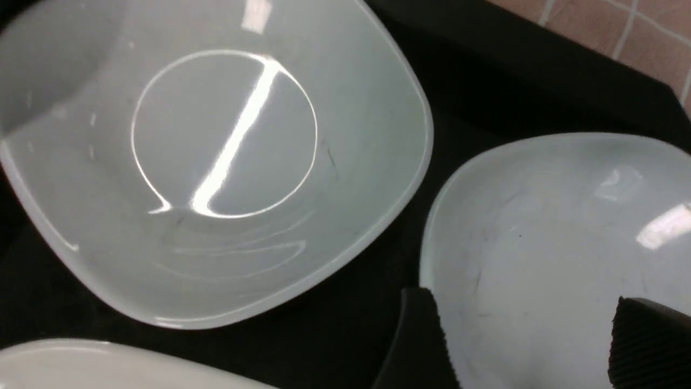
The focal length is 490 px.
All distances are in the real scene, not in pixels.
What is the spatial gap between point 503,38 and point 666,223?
9.3 cm

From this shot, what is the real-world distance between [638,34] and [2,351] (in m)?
0.27

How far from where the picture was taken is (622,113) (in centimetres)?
18.5

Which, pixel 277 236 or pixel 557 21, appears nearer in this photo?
pixel 277 236

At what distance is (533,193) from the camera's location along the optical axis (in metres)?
0.18

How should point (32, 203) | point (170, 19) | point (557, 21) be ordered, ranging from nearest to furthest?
point (32, 203) < point (170, 19) < point (557, 21)

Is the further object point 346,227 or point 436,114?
point 436,114

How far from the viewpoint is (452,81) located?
192 millimetres

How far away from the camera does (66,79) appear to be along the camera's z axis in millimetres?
162

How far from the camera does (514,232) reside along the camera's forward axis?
18.4cm

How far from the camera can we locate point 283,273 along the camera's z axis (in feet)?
0.49

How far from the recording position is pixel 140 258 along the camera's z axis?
14.7 centimetres

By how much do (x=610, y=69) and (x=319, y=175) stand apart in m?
0.12

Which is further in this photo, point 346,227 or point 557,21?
point 557,21

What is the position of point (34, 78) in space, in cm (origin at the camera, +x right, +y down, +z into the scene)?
(-10.0, -3.9, 15.6)

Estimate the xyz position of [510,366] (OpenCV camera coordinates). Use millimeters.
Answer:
(57, 58, 172)

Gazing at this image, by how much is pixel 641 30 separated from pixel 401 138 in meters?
0.14

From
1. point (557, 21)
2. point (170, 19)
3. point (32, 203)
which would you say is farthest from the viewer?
point (557, 21)

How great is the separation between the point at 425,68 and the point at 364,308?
0.10 meters

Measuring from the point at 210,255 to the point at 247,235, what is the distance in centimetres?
1.4

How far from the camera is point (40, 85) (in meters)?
0.16

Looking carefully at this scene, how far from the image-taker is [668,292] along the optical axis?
0.605 feet

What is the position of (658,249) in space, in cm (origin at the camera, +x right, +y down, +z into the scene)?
(11.9, 1.9, 18.7)
